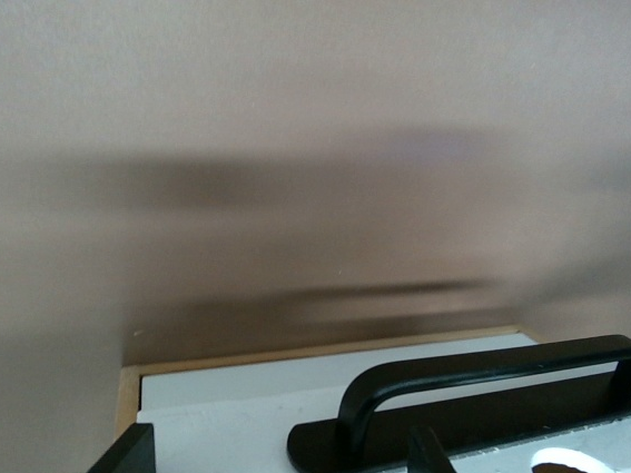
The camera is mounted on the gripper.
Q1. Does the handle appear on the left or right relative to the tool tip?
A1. Right

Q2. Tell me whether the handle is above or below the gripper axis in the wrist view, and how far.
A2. 1.5 centimetres up

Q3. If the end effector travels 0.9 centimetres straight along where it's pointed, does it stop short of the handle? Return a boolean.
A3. True

